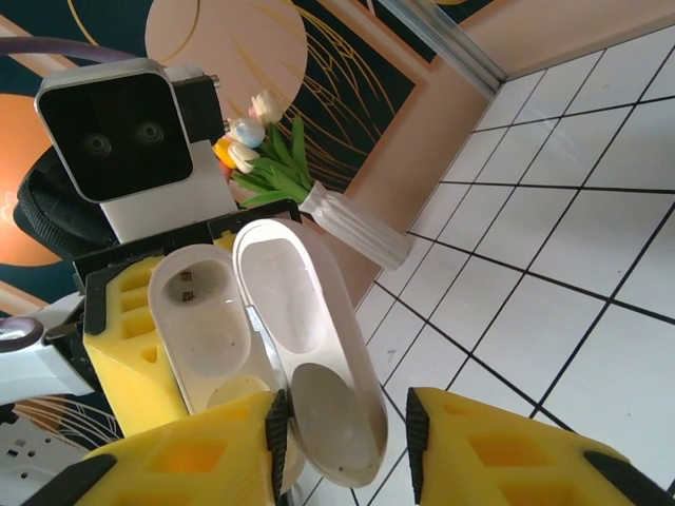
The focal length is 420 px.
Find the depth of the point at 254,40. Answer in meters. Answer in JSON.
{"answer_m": 0.673}
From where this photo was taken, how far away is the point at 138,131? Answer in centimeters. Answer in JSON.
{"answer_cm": 14.4}
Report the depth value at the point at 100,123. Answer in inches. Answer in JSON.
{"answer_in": 5.4}
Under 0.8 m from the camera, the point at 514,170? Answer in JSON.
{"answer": true}
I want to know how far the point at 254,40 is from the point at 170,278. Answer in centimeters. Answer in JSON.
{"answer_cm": 67.9}
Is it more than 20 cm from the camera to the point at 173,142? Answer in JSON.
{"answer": false}
